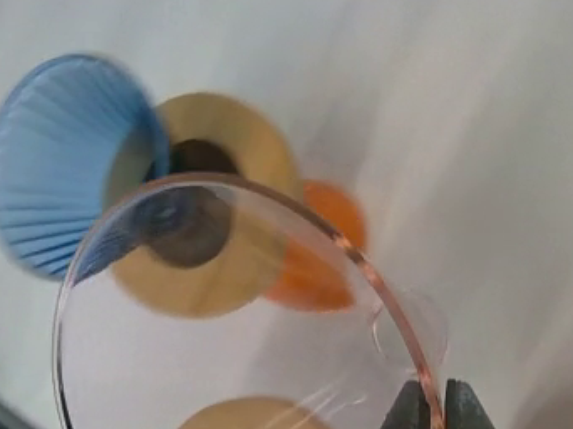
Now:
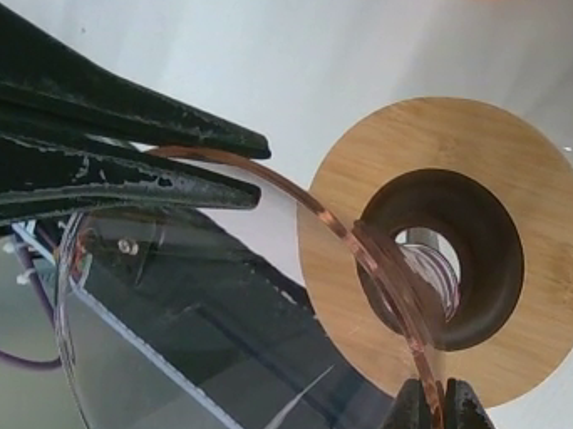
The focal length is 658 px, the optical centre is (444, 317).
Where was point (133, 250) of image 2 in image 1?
out of view
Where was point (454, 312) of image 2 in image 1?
out of view
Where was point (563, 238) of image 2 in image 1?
out of view
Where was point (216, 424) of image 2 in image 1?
out of view
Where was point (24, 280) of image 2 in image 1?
out of view
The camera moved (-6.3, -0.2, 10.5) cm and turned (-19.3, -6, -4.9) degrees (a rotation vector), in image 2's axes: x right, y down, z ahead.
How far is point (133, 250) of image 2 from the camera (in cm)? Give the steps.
Same point in image 1: out of view, so can't triangulate
Depth by eye: about 16.2 cm
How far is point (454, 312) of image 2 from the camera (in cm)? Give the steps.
Same point in image 1: out of view, so can't triangulate
Depth by eye: about 24.3 cm
